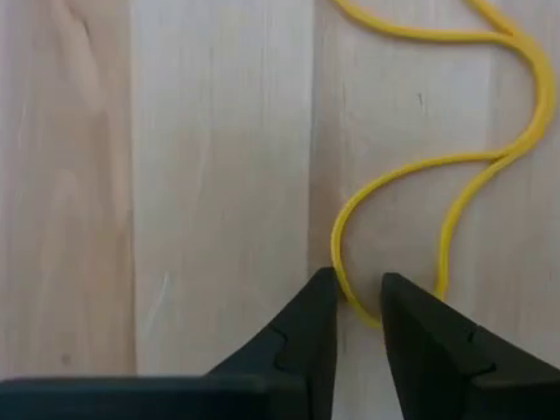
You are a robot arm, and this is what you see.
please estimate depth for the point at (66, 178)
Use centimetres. 9.7 cm.
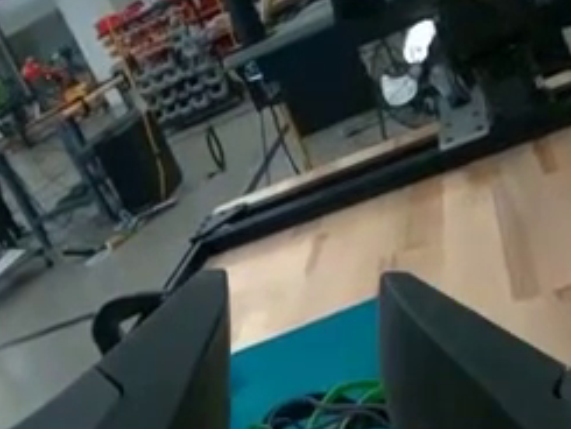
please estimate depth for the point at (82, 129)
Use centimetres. 379.8 cm.
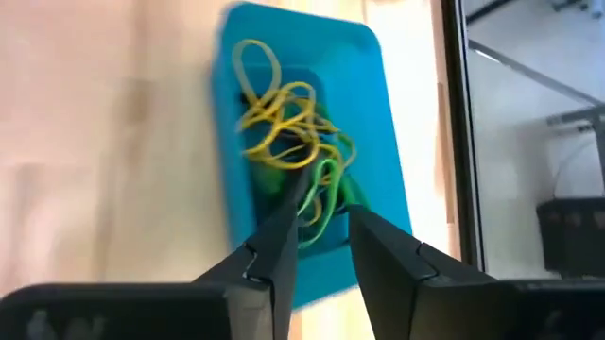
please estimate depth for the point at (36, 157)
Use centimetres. 17.7 cm.
